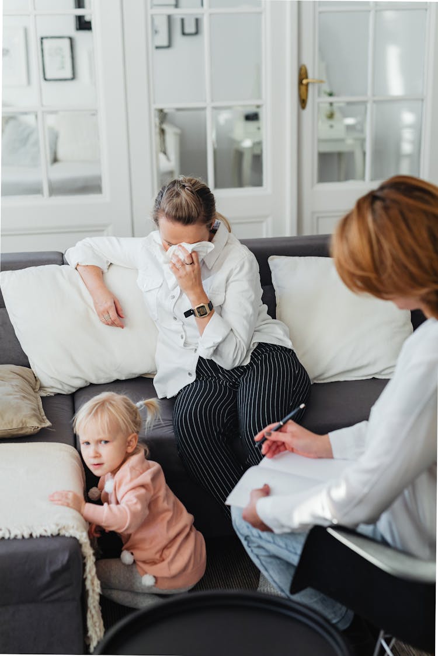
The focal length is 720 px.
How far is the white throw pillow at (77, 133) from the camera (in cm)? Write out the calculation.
Edges: (77, 111), (77, 161)
Physical span ≈ 21.4 cm
Span in pixels = 161 - 111 = 50 px
Depth = focal length · physical span / span in pixels = 720 · 21.4 / 50 = 308.2 cm
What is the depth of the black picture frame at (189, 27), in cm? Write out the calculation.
Edges: (190, 16), (190, 36)
Physical span ≈ 8.7 cm
Span in pixels = 36 - 16 = 20 px
Depth = focal length · physical span / span in pixels = 720 · 8.7 / 20 = 313.2 cm
